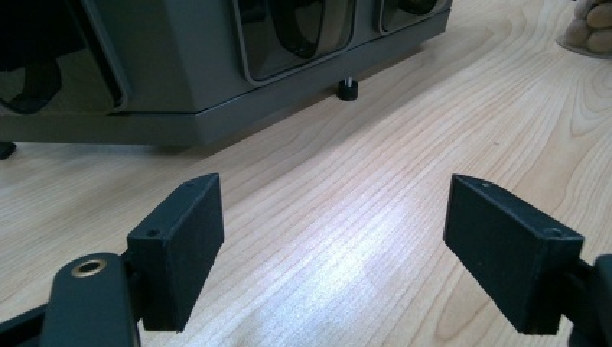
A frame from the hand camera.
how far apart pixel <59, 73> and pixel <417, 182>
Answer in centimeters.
17.8

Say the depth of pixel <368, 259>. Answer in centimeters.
13.9

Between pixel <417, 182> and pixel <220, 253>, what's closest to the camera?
pixel <220, 253>

